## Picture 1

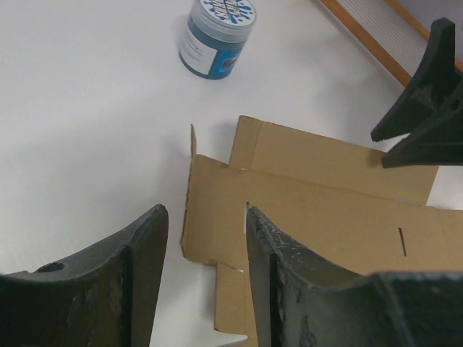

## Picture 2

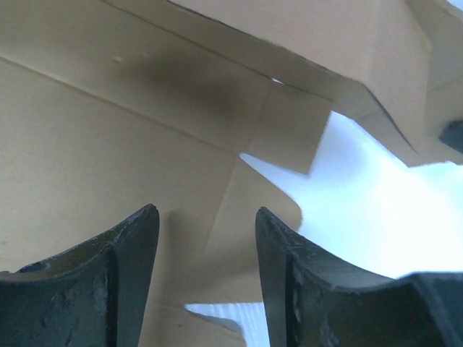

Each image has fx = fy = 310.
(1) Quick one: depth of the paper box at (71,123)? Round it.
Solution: 16 centimeters
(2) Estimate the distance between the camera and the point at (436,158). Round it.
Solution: 18 centimeters
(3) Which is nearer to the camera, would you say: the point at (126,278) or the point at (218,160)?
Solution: The point at (126,278)
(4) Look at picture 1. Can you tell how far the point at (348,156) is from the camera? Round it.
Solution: 31 centimeters
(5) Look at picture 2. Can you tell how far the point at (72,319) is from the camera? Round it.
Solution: 6 centimeters
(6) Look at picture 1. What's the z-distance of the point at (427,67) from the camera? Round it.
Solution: 29 centimeters
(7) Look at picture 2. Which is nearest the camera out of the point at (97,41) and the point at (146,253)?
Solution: The point at (146,253)
